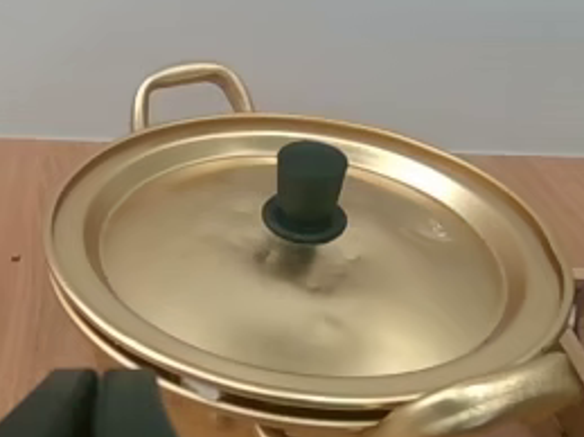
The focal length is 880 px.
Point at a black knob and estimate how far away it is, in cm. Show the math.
Position in the image: (303, 212)
Opposite edges: (304, 140), (304, 244)
Size in the image = 244 - 140 = 104 px
Physical size ≈ 3.4 cm
Distance from the camera = focal length * physical size / size in the image = 880 * 3.4 / 104 = 28.8 cm
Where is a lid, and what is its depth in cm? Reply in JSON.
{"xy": [303, 260], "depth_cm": 27.4}
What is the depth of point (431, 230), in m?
0.305
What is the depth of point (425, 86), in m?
0.492
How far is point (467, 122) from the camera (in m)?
0.504
